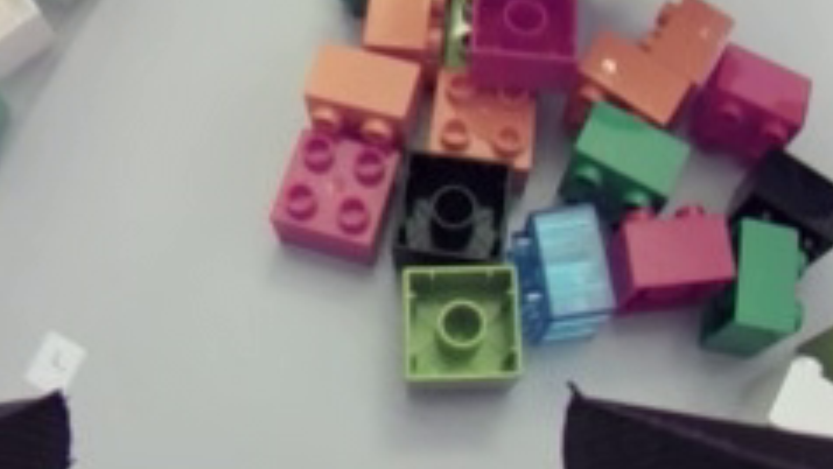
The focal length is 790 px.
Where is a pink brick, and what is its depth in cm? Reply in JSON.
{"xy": [327, 215], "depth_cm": 23.0}
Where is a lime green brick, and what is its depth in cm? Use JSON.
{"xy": [460, 299], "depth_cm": 22.2}
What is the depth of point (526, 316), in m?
0.22
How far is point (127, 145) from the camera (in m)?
0.27
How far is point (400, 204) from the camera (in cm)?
22.5
